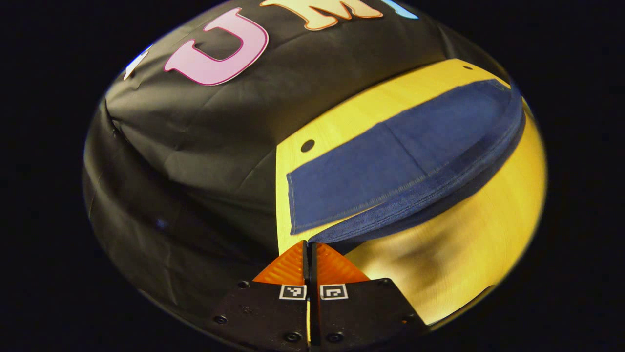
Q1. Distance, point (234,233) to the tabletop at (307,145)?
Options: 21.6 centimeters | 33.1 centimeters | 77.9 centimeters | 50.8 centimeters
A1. 50.8 centimeters

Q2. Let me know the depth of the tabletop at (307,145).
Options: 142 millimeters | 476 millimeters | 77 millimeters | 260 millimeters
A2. 476 millimeters

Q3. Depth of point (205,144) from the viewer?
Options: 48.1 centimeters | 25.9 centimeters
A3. 48.1 centimeters

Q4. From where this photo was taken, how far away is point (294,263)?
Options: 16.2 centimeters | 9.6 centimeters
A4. 9.6 centimeters

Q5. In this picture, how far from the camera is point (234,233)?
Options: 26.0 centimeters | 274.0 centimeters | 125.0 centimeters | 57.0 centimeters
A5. 57.0 centimeters

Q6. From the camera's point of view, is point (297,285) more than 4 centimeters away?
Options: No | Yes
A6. Yes

